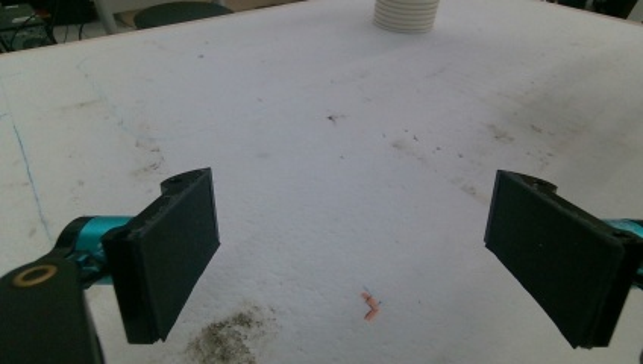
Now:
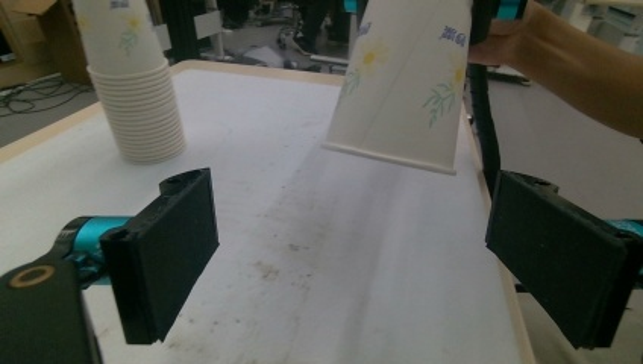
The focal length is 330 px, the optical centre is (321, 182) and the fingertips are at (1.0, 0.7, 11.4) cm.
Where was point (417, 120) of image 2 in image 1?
out of view
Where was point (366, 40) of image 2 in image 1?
out of view
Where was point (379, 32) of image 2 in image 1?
out of view
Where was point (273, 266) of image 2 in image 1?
[508, 133]
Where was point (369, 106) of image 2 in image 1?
out of view
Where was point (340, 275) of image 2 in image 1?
[592, 168]
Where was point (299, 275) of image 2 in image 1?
[538, 150]
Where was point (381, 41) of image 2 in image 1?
out of view
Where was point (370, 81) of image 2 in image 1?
out of view
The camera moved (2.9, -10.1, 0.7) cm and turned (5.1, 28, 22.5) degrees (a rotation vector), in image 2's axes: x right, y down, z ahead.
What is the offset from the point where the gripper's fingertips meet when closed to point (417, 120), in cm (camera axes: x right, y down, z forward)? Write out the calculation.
Same point in image 1: out of view, so can't triangulate
Depth by eye ≈ 15.1 cm
Right of the camera = (x − centre x) × depth / focal length = (417 − 321) × 15.1 / 330 = 4.4 cm
Down from the camera = (y − centre y) × depth / focal length = (120 − 182) × 15.1 / 330 = -2.8 cm
Offset = (right, down, depth) − fingertips = (4.4, -2.8, 15.1) − (1.0, 0.7, 11.4) = (3.4, -3.5, 3.7) cm
Between the fingers? no
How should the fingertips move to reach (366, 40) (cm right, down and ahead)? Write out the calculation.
Same point in image 1: out of view, so can't triangulate
Depth by eye ≈ 16.1 cm
Right of the camera = (x − centre x) × depth / focal length = (366 − 321) × 16.1 / 330 = 2.2 cm
Down from the camera = (y − centre y) × depth / focal length = (40 − 182) × 16.1 / 330 = -6.9 cm
Offset = (right, down, depth) − fingertips = (2.2, -6.9, 16.1) − (1.0, 0.7, 11.4) = (1.2, -7.6, 4.7) cm
Between the fingers? no
